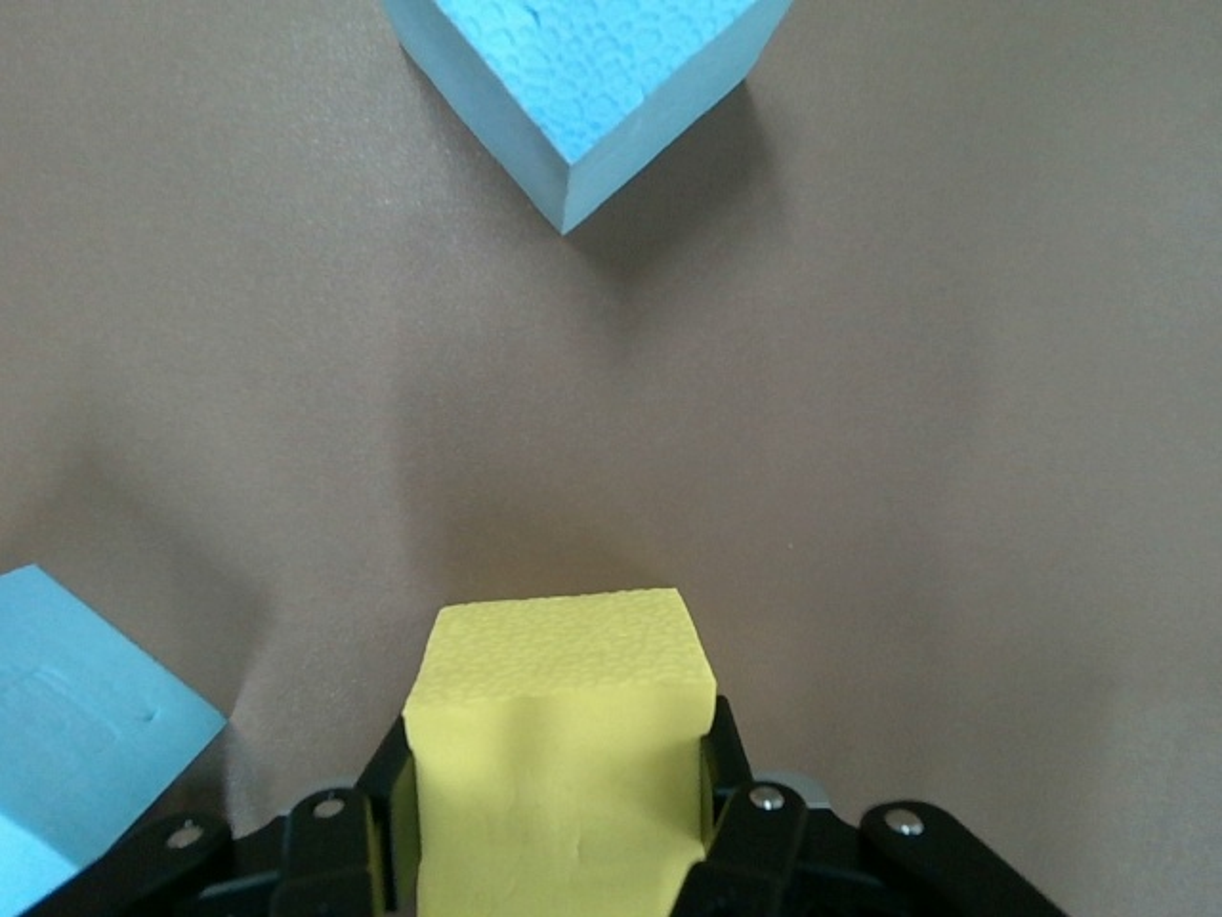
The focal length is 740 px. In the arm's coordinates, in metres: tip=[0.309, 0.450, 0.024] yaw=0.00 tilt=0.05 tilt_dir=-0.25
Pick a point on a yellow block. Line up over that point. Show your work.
Yellow block: at (560, 755)
Where the gripper would land: (566, 730)
Error right in the picture ≈ -0.001 m
Error up in the picture ≈ 0.013 m (measured in the arm's xy plane; from this camera angle, the point appears below the landing spot)
Picture right, in the arm's axes = (cos(yaw), sin(yaw)) = (cos(0.00), sin(0.00)) = (1.000, 0.000)
Picture up, in the arm's axes = (-sin(yaw), cos(yaw)) = (0.000, 1.000)
Move = error right × picture right + error up × picture up = -0.001 × (1.000, 0.000) + 0.013 × (0.000, 1.000) = (-0.001, 0.013) m
Goal = tip + move = (0.309, 0.450) + (-0.001, 0.013) = (0.308, 0.463) m
Distance to move = √((-0.001)² + 0.013²) = 0.013 m
Lined up before moving (within 0.02 m)? 0.013 < 0.02, so yes
